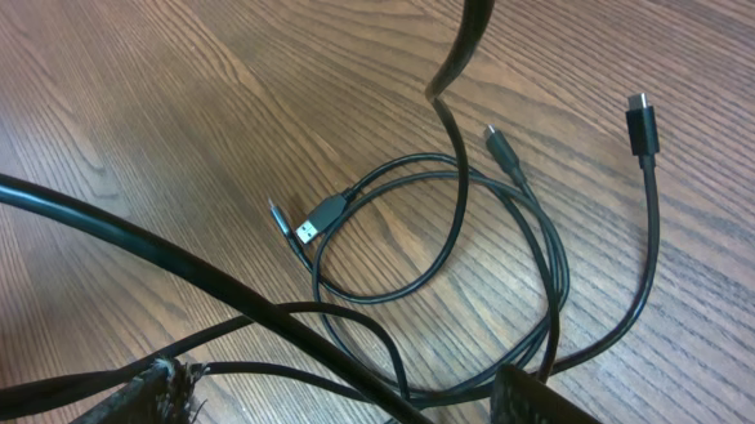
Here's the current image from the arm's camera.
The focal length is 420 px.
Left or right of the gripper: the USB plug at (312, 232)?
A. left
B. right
A.
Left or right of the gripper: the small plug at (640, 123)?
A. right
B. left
A.
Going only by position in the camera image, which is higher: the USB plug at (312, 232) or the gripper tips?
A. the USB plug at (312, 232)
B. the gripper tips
A.
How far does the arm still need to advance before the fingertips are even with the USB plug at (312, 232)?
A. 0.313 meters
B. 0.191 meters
B.
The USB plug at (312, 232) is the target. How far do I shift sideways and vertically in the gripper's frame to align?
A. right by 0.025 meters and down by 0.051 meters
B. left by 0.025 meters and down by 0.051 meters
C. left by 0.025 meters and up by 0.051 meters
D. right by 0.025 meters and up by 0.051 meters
B.
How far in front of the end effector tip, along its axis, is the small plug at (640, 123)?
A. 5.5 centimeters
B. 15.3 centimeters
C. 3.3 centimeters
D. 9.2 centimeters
B.
